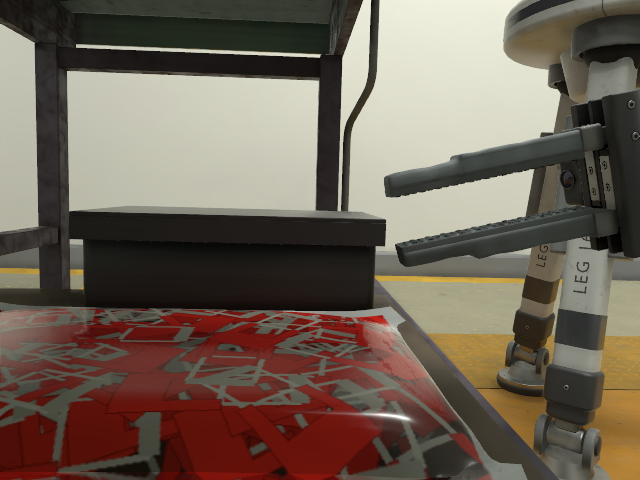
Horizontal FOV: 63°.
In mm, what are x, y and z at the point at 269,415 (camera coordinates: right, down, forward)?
(-10, 35, 106)

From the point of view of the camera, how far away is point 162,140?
209.8 cm

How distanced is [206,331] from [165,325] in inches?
0.61

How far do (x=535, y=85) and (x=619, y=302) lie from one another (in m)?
0.935

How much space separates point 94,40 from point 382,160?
1.306m

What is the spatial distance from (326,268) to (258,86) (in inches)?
77.95

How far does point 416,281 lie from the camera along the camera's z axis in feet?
6.749

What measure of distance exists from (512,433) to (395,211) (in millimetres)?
2023

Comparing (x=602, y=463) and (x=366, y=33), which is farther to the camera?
(x=366, y=33)

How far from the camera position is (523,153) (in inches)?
10.30

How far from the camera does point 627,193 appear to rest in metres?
0.256

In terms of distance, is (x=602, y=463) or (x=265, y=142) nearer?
(x=602, y=463)

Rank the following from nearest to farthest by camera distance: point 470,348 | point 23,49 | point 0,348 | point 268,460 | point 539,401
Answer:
point 268,460 < point 0,348 < point 539,401 < point 470,348 < point 23,49

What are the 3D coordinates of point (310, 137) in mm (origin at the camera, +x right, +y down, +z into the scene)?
(-38, -414, 2125)

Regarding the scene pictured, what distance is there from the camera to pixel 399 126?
2.138 meters

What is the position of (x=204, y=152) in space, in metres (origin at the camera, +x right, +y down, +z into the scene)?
(-0.463, -0.351, 2.111)

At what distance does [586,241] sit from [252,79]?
1.718 meters

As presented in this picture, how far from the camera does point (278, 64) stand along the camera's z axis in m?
0.941

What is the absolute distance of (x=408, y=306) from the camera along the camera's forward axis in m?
1.598

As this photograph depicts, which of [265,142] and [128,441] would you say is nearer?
[128,441]

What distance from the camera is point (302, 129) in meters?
2.121

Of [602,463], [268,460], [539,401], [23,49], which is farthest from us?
[23,49]

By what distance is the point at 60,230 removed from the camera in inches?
37.26
